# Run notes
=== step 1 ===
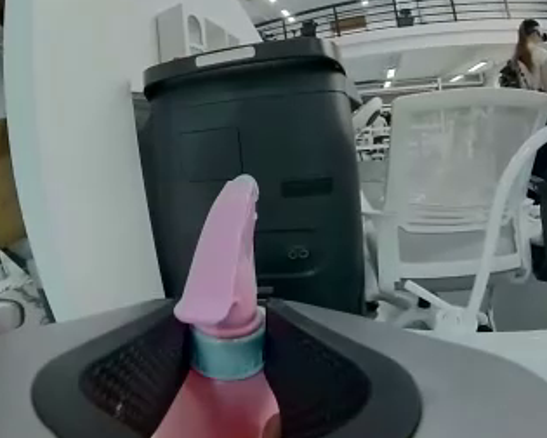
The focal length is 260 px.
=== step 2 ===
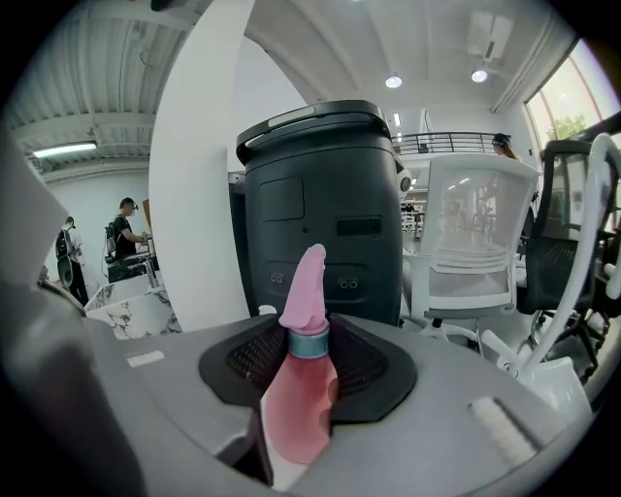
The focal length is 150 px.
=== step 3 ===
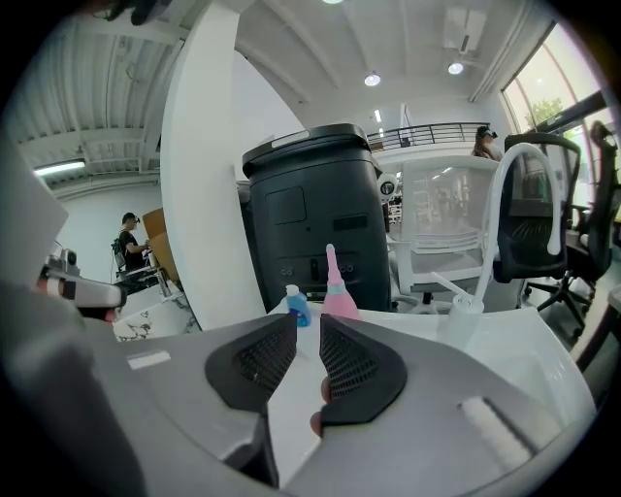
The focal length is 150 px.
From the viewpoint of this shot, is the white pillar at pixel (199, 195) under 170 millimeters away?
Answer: No
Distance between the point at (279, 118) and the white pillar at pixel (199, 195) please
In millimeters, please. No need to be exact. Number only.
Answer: 2536
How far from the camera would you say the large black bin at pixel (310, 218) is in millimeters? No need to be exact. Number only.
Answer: 506
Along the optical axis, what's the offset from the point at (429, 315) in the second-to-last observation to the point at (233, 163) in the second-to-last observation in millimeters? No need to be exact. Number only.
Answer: 349
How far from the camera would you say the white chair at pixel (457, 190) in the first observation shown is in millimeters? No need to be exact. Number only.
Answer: 661
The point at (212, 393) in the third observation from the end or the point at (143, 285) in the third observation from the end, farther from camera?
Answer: point at (143, 285) in the third observation from the end
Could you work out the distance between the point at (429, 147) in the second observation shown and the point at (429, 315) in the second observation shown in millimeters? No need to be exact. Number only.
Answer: 5915
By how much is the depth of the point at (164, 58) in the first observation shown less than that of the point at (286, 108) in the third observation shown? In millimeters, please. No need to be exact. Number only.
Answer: 519
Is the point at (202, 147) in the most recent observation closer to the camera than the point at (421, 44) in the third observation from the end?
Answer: Yes
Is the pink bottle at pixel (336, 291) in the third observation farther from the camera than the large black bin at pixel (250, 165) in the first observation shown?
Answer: No
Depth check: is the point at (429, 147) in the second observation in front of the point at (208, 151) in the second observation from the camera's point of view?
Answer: No
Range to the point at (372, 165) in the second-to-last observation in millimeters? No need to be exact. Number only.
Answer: 342
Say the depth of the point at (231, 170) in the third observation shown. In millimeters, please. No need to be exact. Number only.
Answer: 487
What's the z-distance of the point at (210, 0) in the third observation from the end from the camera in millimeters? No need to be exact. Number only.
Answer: 2081
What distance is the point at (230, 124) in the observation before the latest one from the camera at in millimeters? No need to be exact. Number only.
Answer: 394
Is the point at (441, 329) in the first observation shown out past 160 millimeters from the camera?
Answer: Yes
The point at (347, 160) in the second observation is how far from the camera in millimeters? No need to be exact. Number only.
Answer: 348
